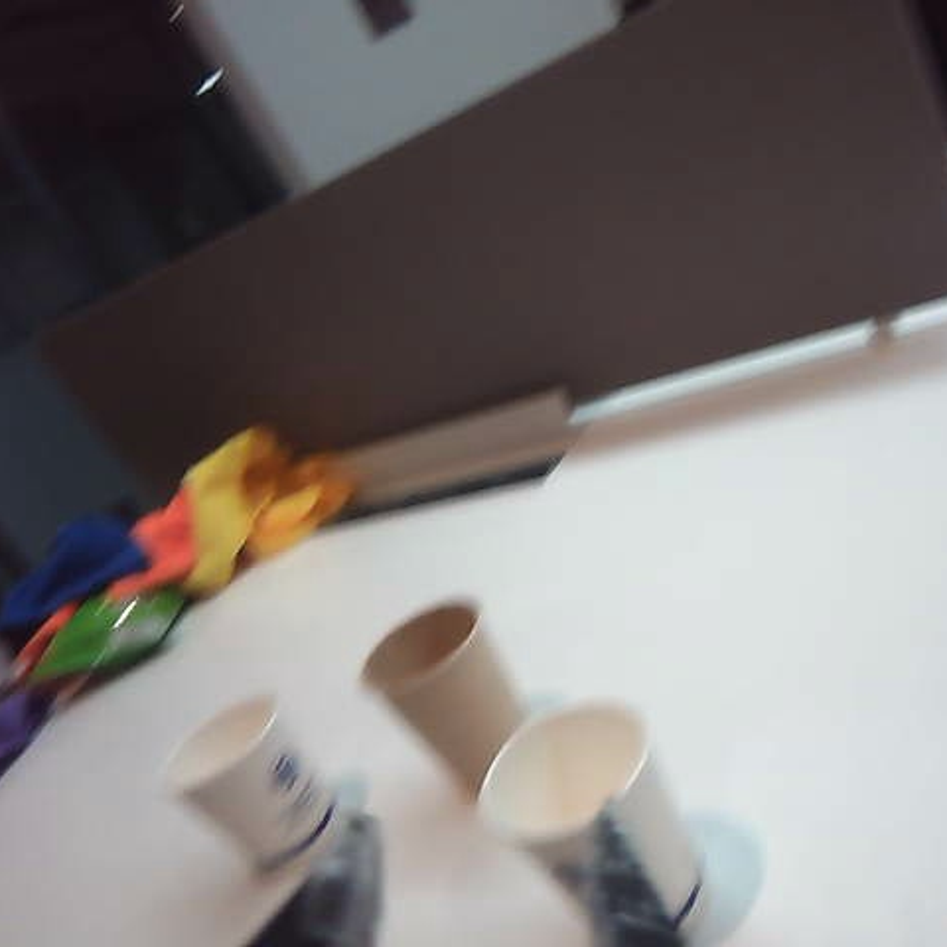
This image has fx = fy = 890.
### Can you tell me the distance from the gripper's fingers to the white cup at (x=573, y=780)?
Distance is 306 mm.

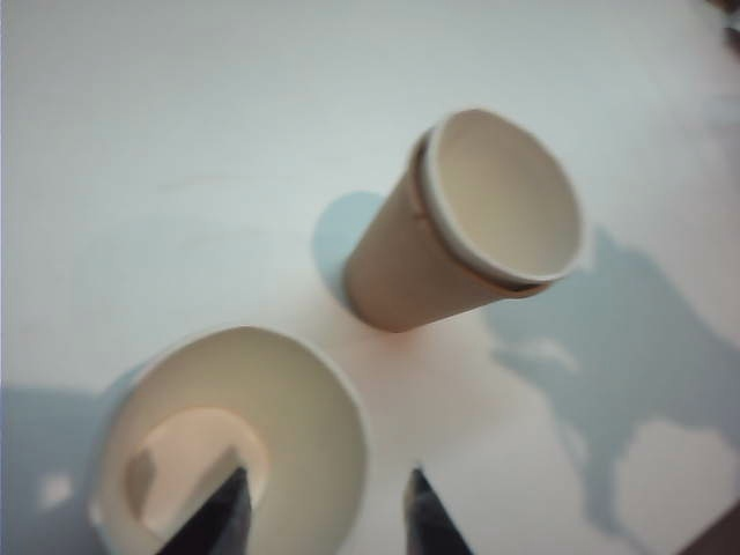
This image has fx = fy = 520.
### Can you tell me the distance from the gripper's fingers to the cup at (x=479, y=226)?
Distance is 182 mm.

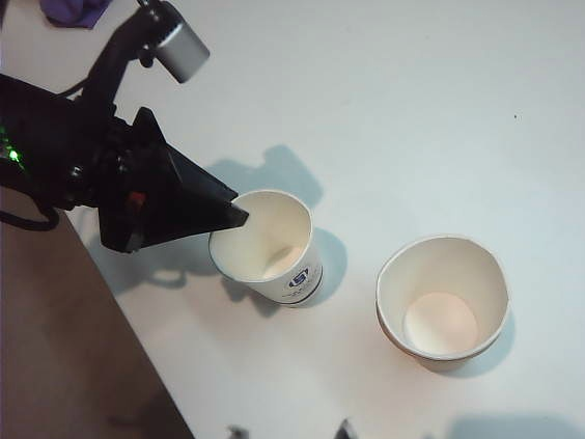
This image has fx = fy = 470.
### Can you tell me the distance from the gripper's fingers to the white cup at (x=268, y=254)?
Distance is 310 mm.

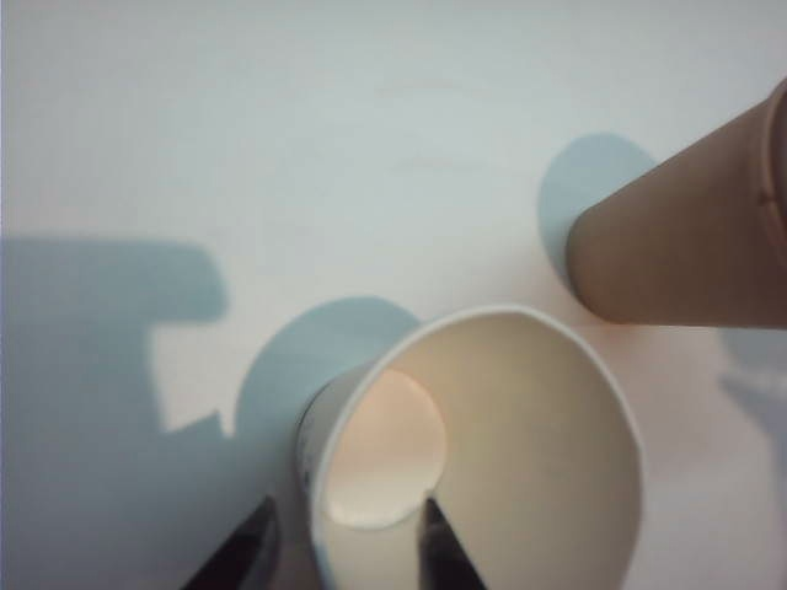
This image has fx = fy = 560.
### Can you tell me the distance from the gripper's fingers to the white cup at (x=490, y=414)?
Distance is 82 mm.

